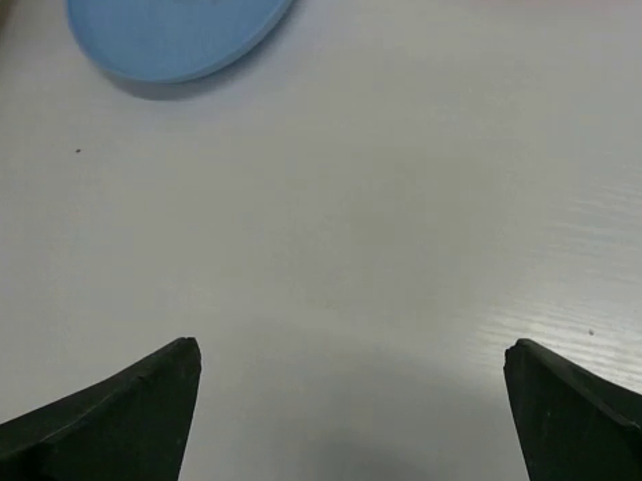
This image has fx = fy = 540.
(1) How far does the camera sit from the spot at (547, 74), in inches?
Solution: 12.5 in
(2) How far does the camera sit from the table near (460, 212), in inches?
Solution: 12.3 in
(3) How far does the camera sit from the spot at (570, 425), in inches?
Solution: 3.9 in
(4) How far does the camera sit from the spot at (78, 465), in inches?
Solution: 3.4 in
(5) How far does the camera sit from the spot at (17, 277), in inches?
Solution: 16.2 in
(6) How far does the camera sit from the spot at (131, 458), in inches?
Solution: 4.1 in
